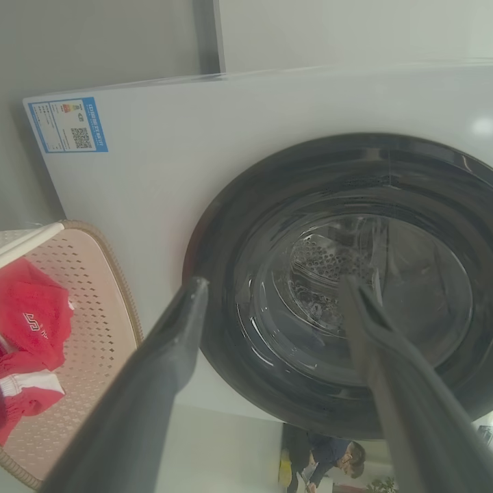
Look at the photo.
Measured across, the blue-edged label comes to 6.7 cm.
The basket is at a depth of 45.0 cm.
